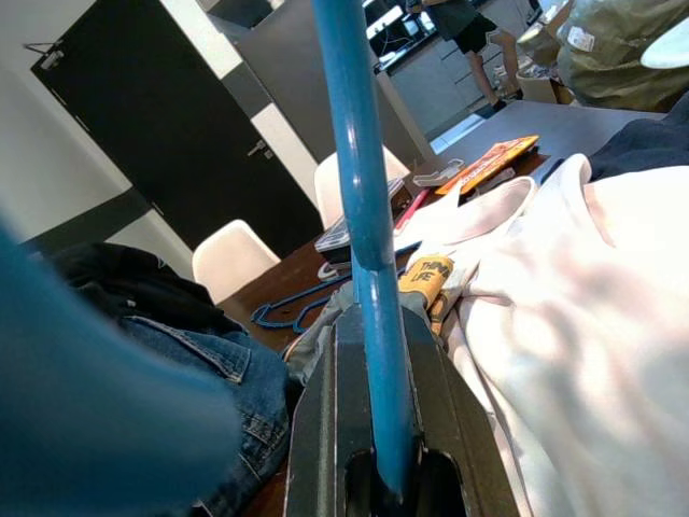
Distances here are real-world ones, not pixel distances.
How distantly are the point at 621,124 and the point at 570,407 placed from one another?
0.392 meters

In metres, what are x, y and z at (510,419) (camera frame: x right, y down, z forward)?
(0.074, 0.074, 0.195)

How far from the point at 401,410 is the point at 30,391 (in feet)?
0.173

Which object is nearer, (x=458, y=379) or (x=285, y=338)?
(x=458, y=379)

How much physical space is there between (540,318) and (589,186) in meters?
0.086

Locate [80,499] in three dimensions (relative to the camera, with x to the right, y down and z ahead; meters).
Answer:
(-0.036, 0.034, 0.061)

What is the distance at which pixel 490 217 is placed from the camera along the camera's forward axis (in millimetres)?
367

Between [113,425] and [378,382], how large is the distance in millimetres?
41

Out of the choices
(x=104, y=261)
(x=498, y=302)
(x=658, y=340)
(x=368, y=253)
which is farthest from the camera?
(x=104, y=261)

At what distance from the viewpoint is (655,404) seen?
6.48 inches

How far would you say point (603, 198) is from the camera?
0.231 metres

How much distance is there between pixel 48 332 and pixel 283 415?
12.19 inches

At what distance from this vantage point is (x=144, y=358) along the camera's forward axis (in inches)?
3.23

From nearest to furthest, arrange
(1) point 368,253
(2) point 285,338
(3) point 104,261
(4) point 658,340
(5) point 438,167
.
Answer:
(1) point 368,253 < (4) point 658,340 < (3) point 104,261 < (2) point 285,338 < (5) point 438,167

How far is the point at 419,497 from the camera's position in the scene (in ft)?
0.212

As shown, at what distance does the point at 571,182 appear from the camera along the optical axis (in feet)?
0.823

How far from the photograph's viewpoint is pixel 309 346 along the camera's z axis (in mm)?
443

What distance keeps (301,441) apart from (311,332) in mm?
384

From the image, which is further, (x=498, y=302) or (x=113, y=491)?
(x=498, y=302)

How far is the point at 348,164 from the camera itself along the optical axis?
62mm

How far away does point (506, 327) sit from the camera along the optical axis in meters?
0.229

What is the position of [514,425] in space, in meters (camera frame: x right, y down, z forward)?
(0.075, 0.076, 0.192)
